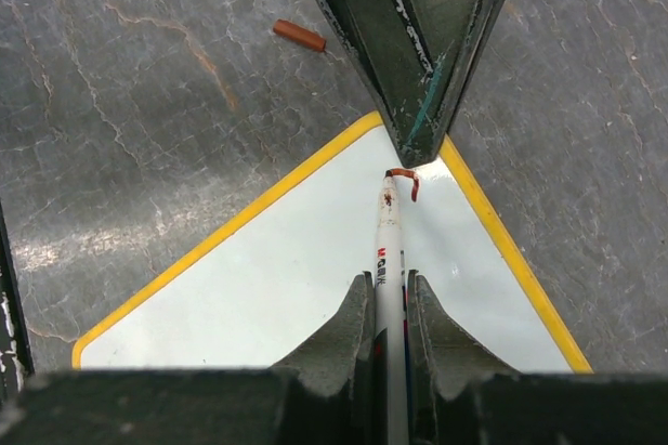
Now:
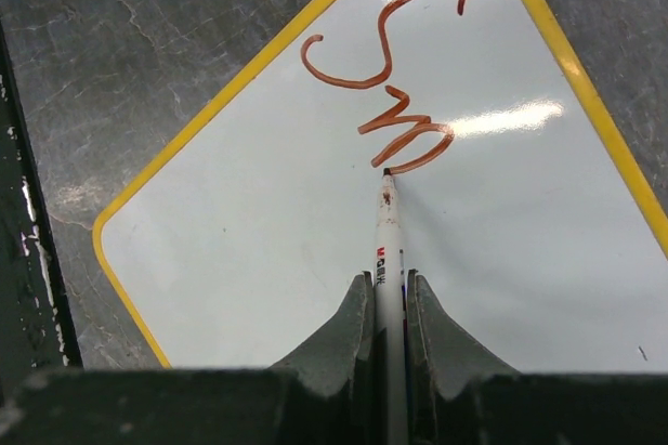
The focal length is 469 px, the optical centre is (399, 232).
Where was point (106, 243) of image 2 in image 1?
[85, 362]
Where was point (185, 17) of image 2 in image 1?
[168, 135]
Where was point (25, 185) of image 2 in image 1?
[4, 301]
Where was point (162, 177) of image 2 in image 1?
[150, 307]
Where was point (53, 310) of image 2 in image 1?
hidden
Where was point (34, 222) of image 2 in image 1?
[11, 337]
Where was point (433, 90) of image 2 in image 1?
hidden
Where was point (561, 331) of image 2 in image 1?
out of view
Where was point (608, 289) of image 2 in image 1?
hidden
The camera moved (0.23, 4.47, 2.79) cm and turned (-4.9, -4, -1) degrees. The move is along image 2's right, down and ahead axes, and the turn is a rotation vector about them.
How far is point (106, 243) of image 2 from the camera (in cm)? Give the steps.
Match in image 1: (85, 362)
Lens distortion: small
With the camera's turn undone = (85, 362) rotated by (4.9, 4, 1) degrees = (134, 310)
Shift in y = 310 − 243 = 67 px
Pixels from centre = 310 − 232 = 78 px
Depth = (focal length × move down − pixels from centre × move ahead) / shift = (469 × 4.47 − 78 × 2.79) / 67 = (2096.43 − 217.62) / 67 = 1878.81 / 67 = 28.0 cm
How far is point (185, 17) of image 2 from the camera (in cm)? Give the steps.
Match in image 1: (168, 135)
Lens distortion: small
With the camera's turn undone = (168, 135) rotated by (4.9, 4, 1) degrees = (205, 92)
Shift in y = 92 − 17 = 75 px
Pixels from centre = 92 − 232 = -140 px
Depth = (focal length × move down − pixels from centre × move ahead) / shift = (469 × 4.47 − (-140) × 2.79) / 75 = (2096.43 − (-390.6)) / 75 = 2487.03 / 75 = 33.2 cm
